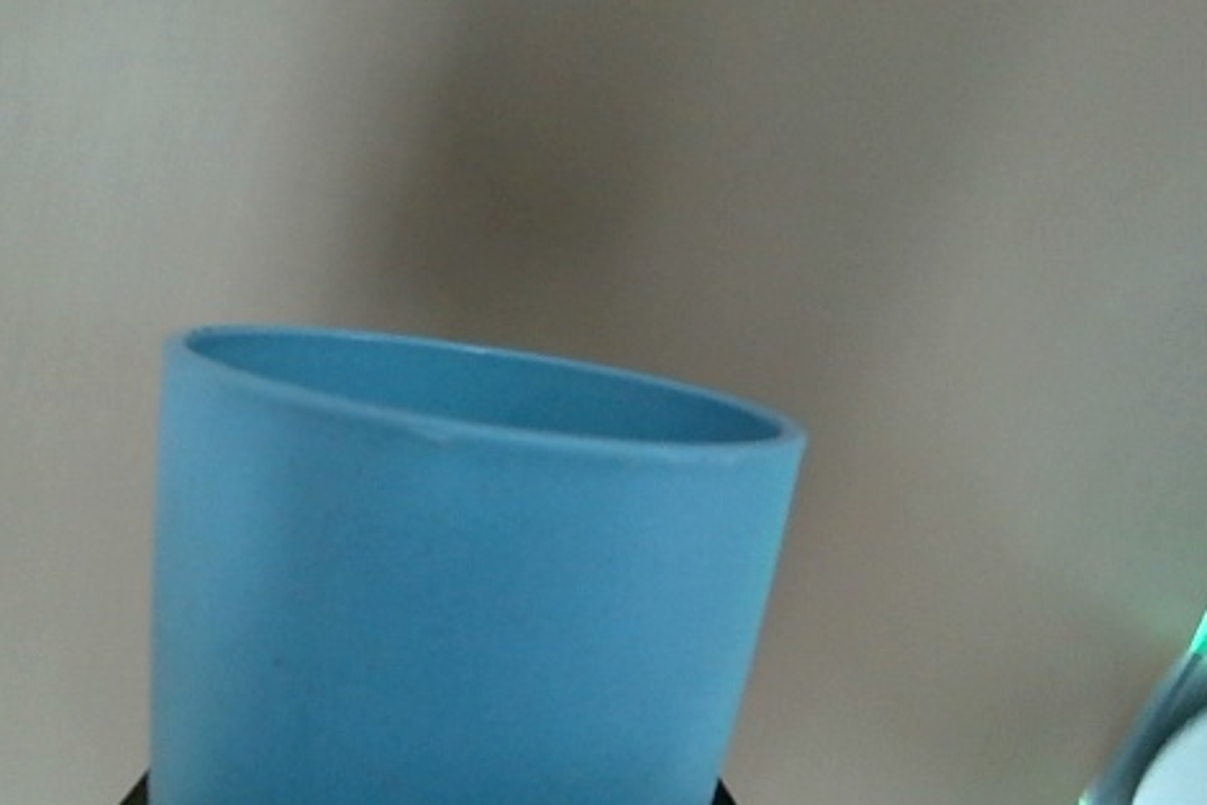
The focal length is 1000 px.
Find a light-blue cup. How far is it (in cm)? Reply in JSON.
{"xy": [465, 575], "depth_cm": 9.9}
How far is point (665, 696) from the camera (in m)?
0.113
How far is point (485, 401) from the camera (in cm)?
18.3
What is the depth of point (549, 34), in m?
0.342
